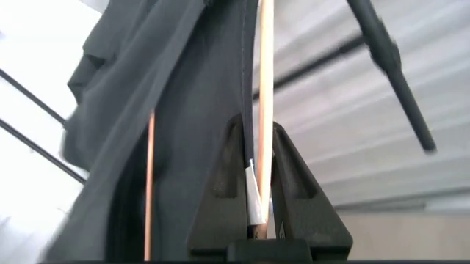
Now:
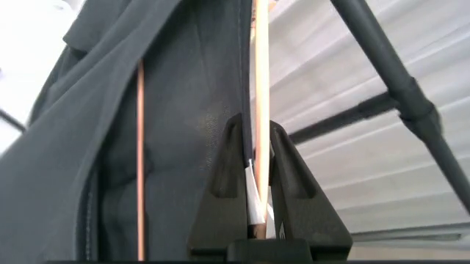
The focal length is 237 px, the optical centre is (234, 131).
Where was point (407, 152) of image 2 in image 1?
[384, 126]
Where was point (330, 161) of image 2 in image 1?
[314, 135]
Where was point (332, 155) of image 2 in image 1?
[317, 129]
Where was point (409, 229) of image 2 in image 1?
[382, 199]
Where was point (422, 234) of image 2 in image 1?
[393, 203]
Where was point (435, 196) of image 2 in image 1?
[406, 168]
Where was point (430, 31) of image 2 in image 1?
[406, 12]
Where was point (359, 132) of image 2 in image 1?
[342, 106]
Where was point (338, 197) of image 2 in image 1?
[320, 171]
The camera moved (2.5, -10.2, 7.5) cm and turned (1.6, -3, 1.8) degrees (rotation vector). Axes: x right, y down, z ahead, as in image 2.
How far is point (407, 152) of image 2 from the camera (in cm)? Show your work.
In image 1: (384, 126)
Lens distortion: small
Corrected for the turn = (384, 126) rotated by (-1.6, 3, -1.8) degrees = (402, 127)
Parallax in y = 127 - 152 = -25 px
Pixels from centre = 127 - 131 = -4 px
Depth = (focal length × move down - pixels from centre × move ahead) / parallax = (237 × (-10.2) - (-4) × 7.5) / (-25) = (-2417.4 - (-30)) / (-25) = -2387.4 / (-25) = 95.5 cm
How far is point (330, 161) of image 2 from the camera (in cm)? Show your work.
In image 1: (314, 135)
Lens distortion: small
Corrected for the turn = (314, 135) rotated by (-1.6, 3, -1.8) degrees = (328, 139)
Parallax in y = 139 - 161 = -22 px
Pixels from centre = 139 - 131 = 8 px
Depth = (focal length × move down - pixels from centre × move ahead) / parallax = (237 × (-10.2) - 8 × 7.5) / (-22) = (-2417.4 - 60) / (-22) = -2477.4 / (-22) = 112.6 cm
